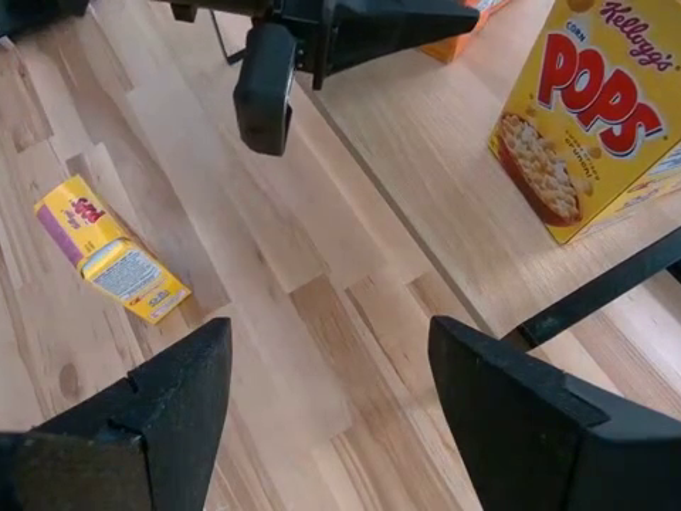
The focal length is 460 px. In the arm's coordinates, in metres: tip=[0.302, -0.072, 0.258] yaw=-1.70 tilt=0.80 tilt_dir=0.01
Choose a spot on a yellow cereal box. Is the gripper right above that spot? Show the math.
Yellow cereal box: at (616, 128)
Where the gripper would land: (354, 426)
Offset right in the picture ≈ 0.108 m
Offset up in the picture ≈ 0.090 m
Picture right, in the arm's axes = (cos(yaw), sin(yaw)) = (cos(-1.70), sin(-1.70)) = (-0.129, -0.992)
Picture up, in the arm's axes = (-sin(yaw), cos(yaw)) = (0.992, -0.129)
Move = offset right * picture right + offset up * picture up = 0.108 * (-0.129, -0.992) + 0.090 * (0.992, -0.129) = (0.075, -0.119) m
New position = tip + move = (0.302, -0.072) + (0.075, -0.119) = (0.377, -0.191) m
Distance to move = sqrt(0.075^2 + (-0.119)^2) = 0.141 m
Lined up (within 0.02 m)? 0.141 >= 0.02, so no
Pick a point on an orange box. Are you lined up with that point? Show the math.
Orange box: at (449, 51)
Where the gripper would land: (354, 426)
Offset right in the picture ≈ 0.071 m
Offset up in the picture ≈ 0.205 m
Picture right, in the arm's axes = (cos(yaw), sin(yaw)) = (cos(-1.70), sin(-1.70)) = (-0.129, -0.992)
Picture up, in the arm's axes = (-sin(yaw), cos(yaw)) = (0.992, -0.129)
Move = offset right * picture right + offset up * picture up = 0.071 * (-0.129, -0.992) + 0.205 * (0.992, -0.129) = (0.194, -0.097) m
New position = tip + move = (0.302, -0.072) + (0.194, -0.097) = (0.496, -0.169) m
Distance to move = sqrt(0.194^2 + (-0.097)^2) = 0.217 m
Lined up (within 0.02 m)? 0.217 >= 0.02, so no
